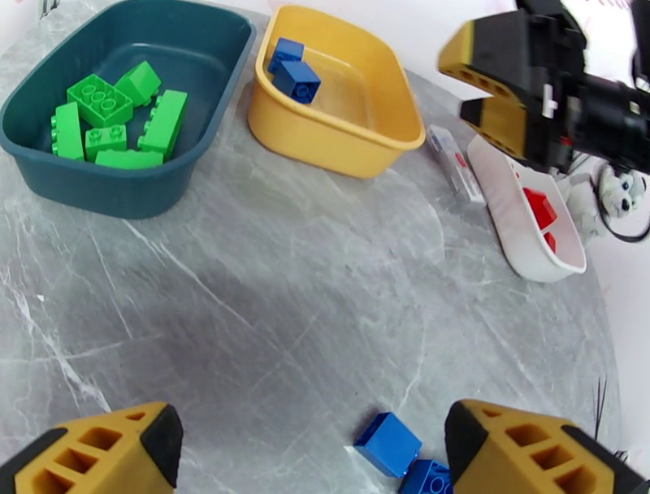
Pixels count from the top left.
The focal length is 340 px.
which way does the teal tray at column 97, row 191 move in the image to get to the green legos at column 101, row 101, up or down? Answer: Up
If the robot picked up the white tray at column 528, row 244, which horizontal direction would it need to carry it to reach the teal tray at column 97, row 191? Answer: Left
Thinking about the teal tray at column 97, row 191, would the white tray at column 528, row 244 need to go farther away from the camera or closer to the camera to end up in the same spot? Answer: Closer
